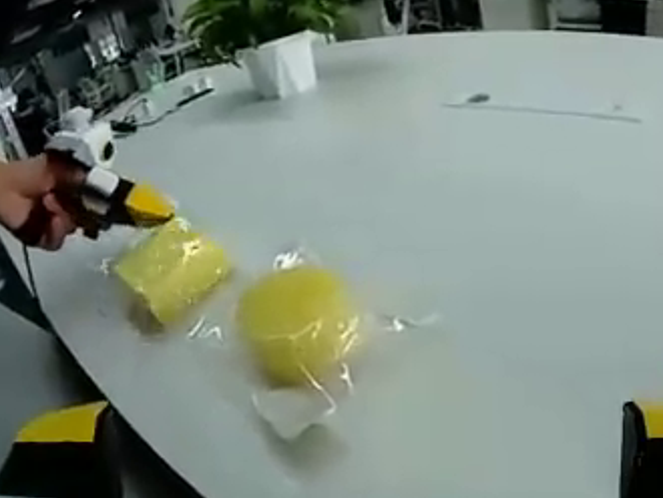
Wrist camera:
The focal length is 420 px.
Is the spot at pixel (451, 306) farther from the camera than the spot at pixel (199, 31)?
a: Yes b: No
b
Please compute the straight-line distance between the spot at pixel (115, 75) and the spot at pixel (370, 472).
a: 659 cm b: 423 cm
a
Quick one: depth of the spot at pixel (370, 472)?
a: 14 cm b: 43 cm c: 21 cm d: 30 cm
c
Which sits closer to the camera, the spot at pixel (434, 372) or the spot at pixel (262, 193), in this frame?
a: the spot at pixel (262, 193) b: the spot at pixel (434, 372)
b
Estimate depth: the spot at pixel (45, 3).
a: 418 cm b: 846 cm c: 1711 cm
a
Measure how far the spot at pixel (199, 31) and the spot at pixel (434, 372) are from each other.
a: 83 cm b: 118 cm
a
Could you estimate how far the spot at pixel (115, 75) is from the camera?
a: 888 cm b: 1490 cm c: 529 cm
c
Now find how far the spot at pixel (262, 193) is from the spot at pixel (451, 306).
a: 30 cm b: 8 cm c: 16 cm
a
